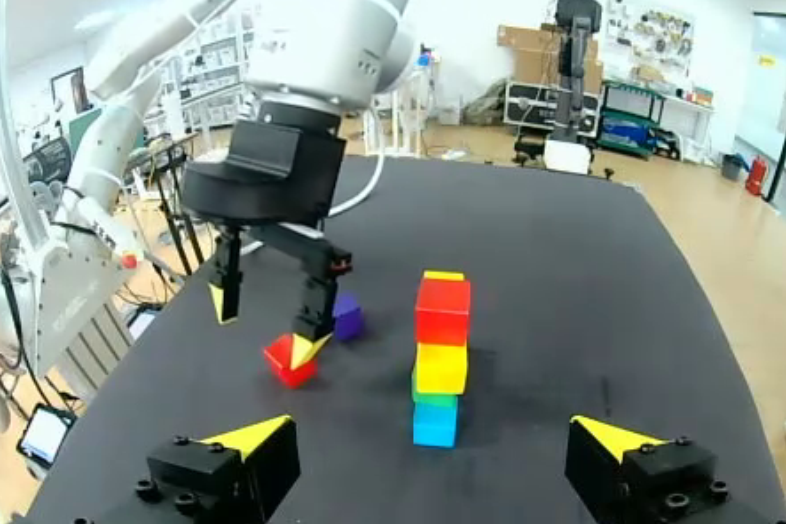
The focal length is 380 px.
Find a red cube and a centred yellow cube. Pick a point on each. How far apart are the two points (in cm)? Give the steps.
Red cube: pixel (444, 299), depth ≈ 22.0 cm
Centred yellow cube: pixel (440, 365), depth ≈ 22.7 cm
Offset across the image ≈ 4.0 cm
Depth offset = 22.7 - 22.0 = 0.7 cm
Straight-line distance = √(offset across the image² + depth offset²) = √(4.0² + 0.7²) = 4.1 cm
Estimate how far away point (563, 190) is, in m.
0.638
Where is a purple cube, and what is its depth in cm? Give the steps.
Location: (346, 311)
Edge pixels: (348, 293), (348, 340)
Apparent size = 340 - 293 = 47 px
Real size ≈ 4.4 cm
Distance from the camera = focal length · real size / apparent size = 380 · 4.4 / 47 = 35.6 cm
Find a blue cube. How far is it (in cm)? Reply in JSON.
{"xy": [437, 423], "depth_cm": 25.4}
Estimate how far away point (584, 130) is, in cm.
329.9
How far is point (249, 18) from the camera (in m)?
3.094
